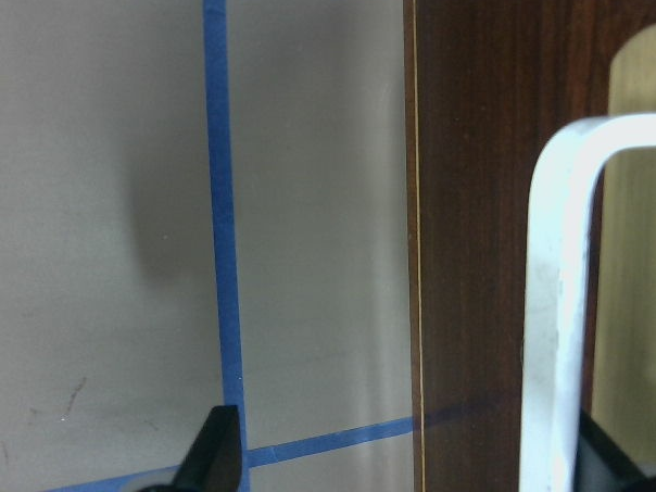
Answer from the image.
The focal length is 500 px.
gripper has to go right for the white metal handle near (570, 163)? yes
